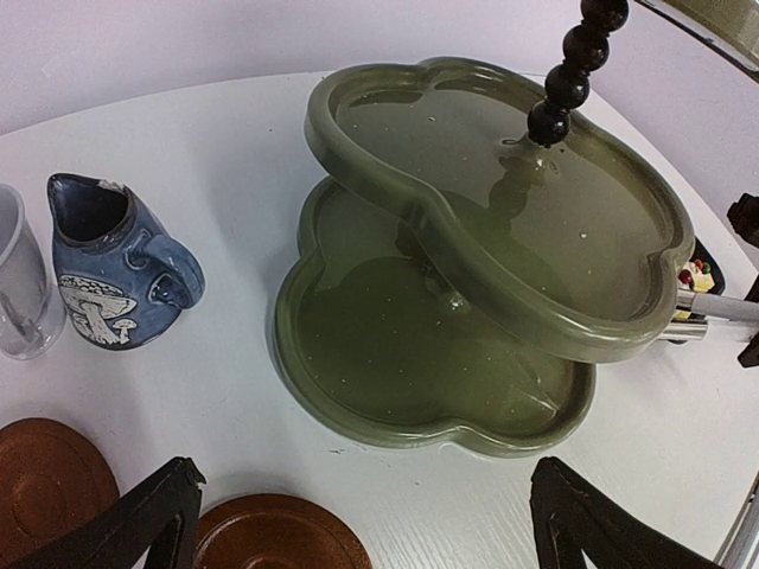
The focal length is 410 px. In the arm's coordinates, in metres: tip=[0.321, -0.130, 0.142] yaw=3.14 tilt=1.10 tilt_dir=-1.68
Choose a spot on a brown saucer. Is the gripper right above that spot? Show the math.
Brown saucer: pixel (262, 530)
Where the gripper would land: (315, 514)
Offset right in the image ≈ -0.029 m
Offset up in the image ≈ -0.012 m
Image right, in the arm's axes = (cos(yaw), sin(yaw)) = (cos(3.14), sin(3.14)) = (-1.000, 0.002)
Image up, in the arm's axes = (-sin(yaw), cos(yaw)) = (-0.002, -1.000)
Move = offset right × image right + offset up × image up = -0.029 × (-1.000, 0.002) + (-0.012) × (-0.002, -1.000) = (0.029, 0.012) m
Target = tip + move = (0.321, -0.130) + (0.029, 0.012) = (0.350, -0.118) m
Distance to move = √(0.029² + 0.012²) = 0.031 m
Lined up (within 0.02 m)? 0.031 ≥ 0.02, so no
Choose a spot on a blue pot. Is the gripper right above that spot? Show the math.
Blue pot: pixel (127, 279)
Where the gripper would land: (315, 514)
Offset right in the image ≈ -0.121 m
Offset up in the image ≈ 0.106 m
Image right, in the arm's axes = (cos(yaw), sin(yaw)) = (cos(3.14), sin(3.14)) = (-1.000, 0.002)
Image up, in the arm's axes = (-sin(yaw), cos(yaw)) = (-0.002, -1.000)
Move = offset right × image right + offset up × image up = -0.121 × (-1.000, 0.002) + 0.106 × (-0.002, -1.000) = (0.121, -0.106) m
Target = tip + move = (0.321, -0.130) + (0.121, -0.106) = (0.442, -0.236) m
Distance to move = √(0.121² + (-0.106)²) = 0.161 m
Lined up (within 0.02 m)? 0.161 ≥ 0.02, so no
